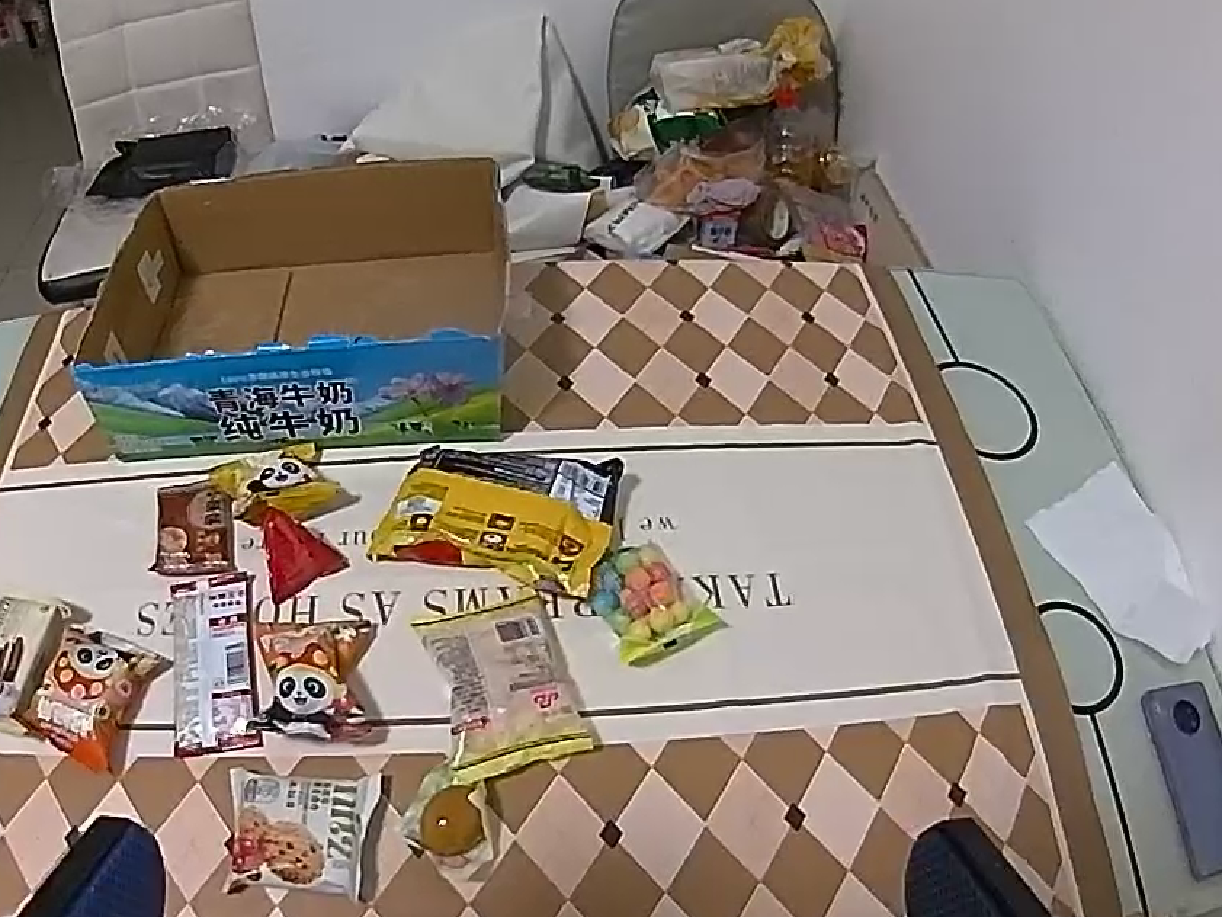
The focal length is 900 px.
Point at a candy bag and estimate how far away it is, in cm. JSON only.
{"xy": [657, 605], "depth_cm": 60.8}
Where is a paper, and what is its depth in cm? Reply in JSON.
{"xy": [1122, 561], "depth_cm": 63.7}
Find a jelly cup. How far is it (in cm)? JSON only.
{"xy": [454, 826], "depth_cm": 51.7}
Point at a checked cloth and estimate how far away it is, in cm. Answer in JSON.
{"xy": [686, 891], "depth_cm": 51.4}
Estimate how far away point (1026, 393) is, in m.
0.749
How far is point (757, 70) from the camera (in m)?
1.163
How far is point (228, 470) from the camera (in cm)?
67.6
